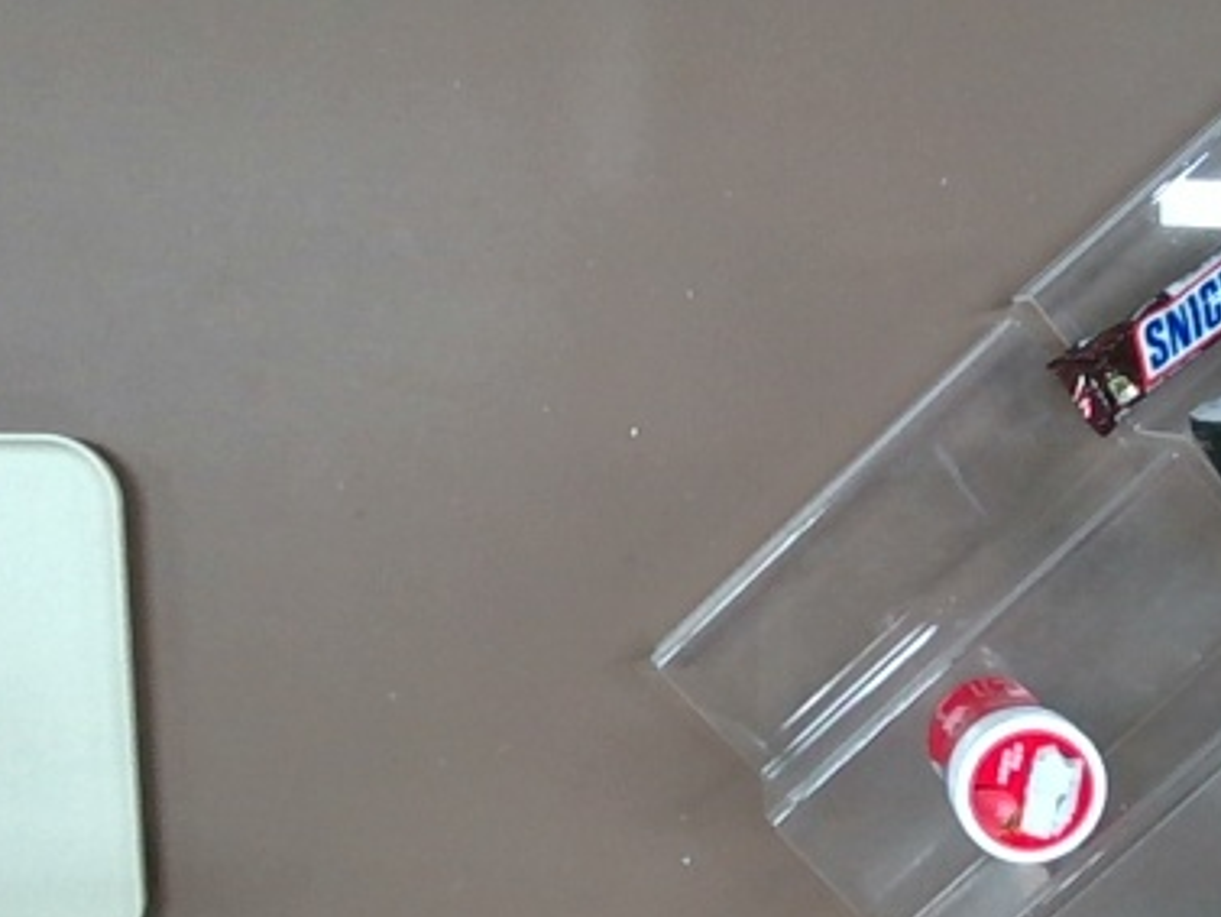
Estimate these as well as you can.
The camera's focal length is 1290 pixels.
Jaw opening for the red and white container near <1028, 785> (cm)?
Around 4.6cm.
